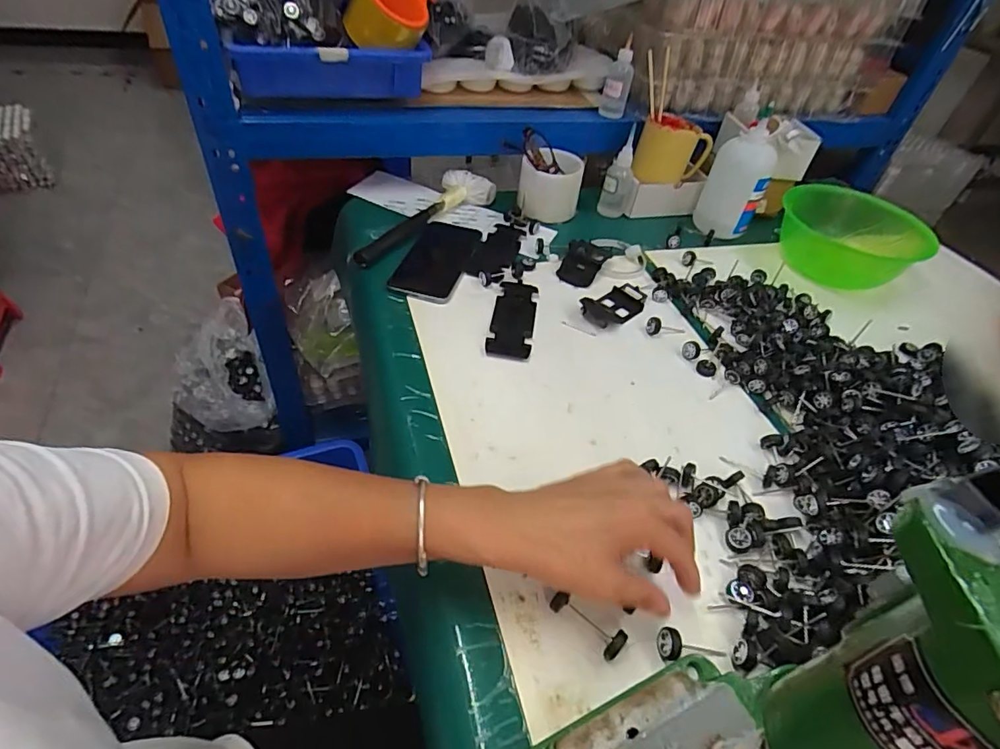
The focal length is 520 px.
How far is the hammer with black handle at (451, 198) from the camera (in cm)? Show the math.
Opposite edges: (352, 256), (494, 183)
Physical size ≈ 21.6 cm
Apparent size = √((494 − 352)² + (256 − 183)²) = 160 px
Depth = focal length × physical size ÷ apparent size = 520 × 21.6 ÷ 160 = 70.2 cm
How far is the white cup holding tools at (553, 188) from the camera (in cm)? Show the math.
Opposite edges: (548, 147), (548, 224)
Physical size ≈ 11.2 cm
Apparent size = 224 − 147 = 77 px
Depth = focal length × physical size ÷ apparent size = 520 × 11.2 ÷ 77 = 75.6 cm
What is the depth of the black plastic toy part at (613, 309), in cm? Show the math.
Opposite edges: (584, 317), (646, 295)
Physical size ≈ 7.9 cm
Apparent size = √((646 − 584)² + (317 − 295)²) = 66 px
Depth = focal length × physical size ÷ apparent size = 520 × 7.9 ÷ 66 = 62.2 cm
